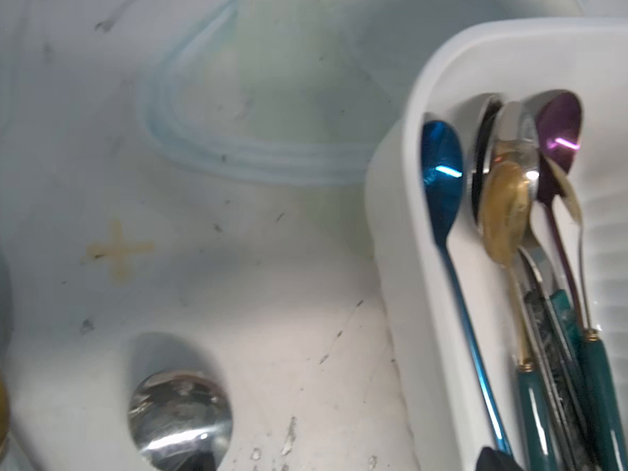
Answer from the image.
If the image were rotated by four quarter turns, would the silver spoon near x=178, y=416 sit on the right or left?
left
Suppose the image is cut in two down the middle and only the right piece is saved. Is the silver spoon near x=178, y=416 in the saved piece?
no
